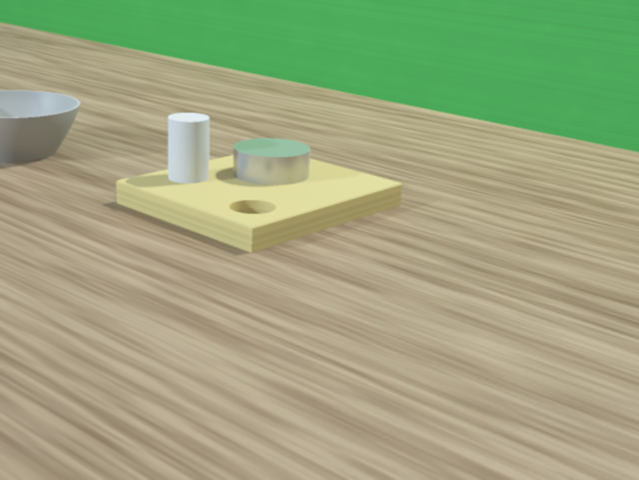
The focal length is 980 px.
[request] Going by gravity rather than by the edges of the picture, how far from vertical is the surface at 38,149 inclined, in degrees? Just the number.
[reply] 32
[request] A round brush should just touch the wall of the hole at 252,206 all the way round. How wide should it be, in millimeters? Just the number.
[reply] 16
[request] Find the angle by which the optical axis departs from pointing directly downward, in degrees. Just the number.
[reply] 71
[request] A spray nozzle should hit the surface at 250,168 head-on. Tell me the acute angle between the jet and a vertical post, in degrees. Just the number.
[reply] 90
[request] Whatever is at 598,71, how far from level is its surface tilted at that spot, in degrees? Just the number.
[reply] 90
